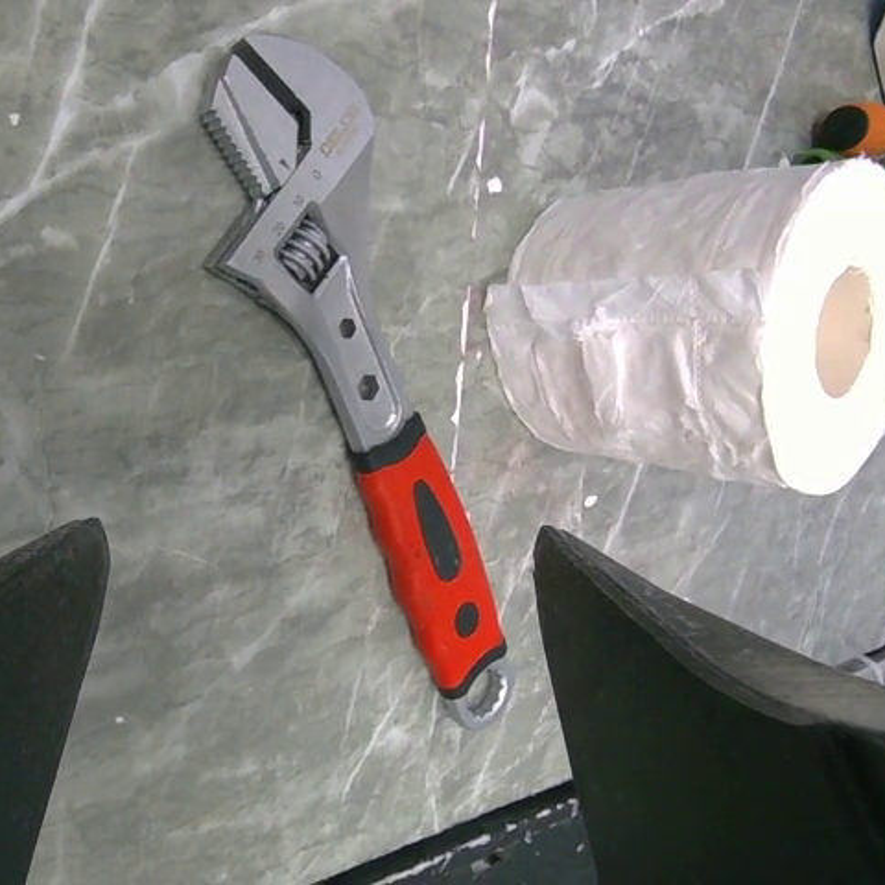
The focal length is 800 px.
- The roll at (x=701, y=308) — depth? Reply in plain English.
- The depth is 0.229 metres.
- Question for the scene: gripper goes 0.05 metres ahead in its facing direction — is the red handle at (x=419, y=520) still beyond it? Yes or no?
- yes
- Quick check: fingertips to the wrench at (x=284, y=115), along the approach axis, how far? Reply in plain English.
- About 0.127 metres, forward only.
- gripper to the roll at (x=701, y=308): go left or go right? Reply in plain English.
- Should be right.
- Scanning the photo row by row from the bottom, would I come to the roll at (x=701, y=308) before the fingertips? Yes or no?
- No.
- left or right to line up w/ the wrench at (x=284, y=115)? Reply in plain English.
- The wrench at (x=284, y=115)? left.
